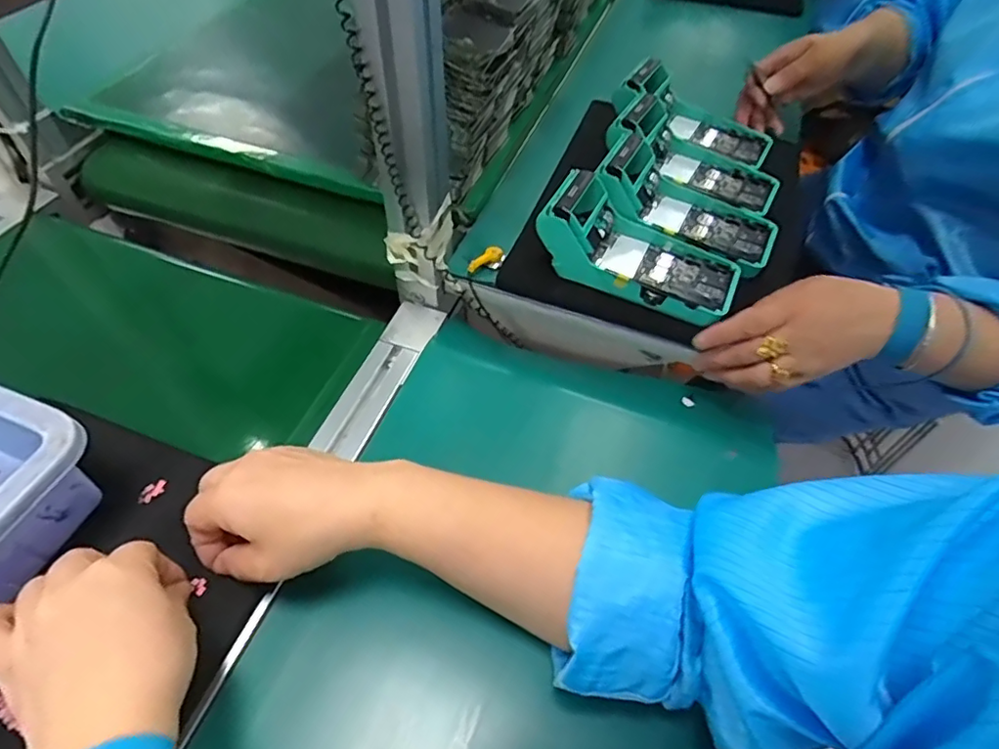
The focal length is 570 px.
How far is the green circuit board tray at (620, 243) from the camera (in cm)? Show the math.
Opposite edges: (547, 203), (722, 317)
Actual span ≈ 18.2 cm
Span in pixels = √((722 − 547)² + (317 − 203)²) = 209 px
Distance from the camera = focal length × actual span / span in pixels = 570 × 18.2 / 209 = 49.6 cm
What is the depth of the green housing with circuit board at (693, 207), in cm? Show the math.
Opposite edges: (604, 157), (767, 265)
Actual span ≈ 18.9 cm
Span in pixels = √((767 − 604)² + (265 − 157)²) = 196 px
Distance from the camera = focal length × actual span / span in pixels = 570 × 18.9 / 196 = 55.0 cm
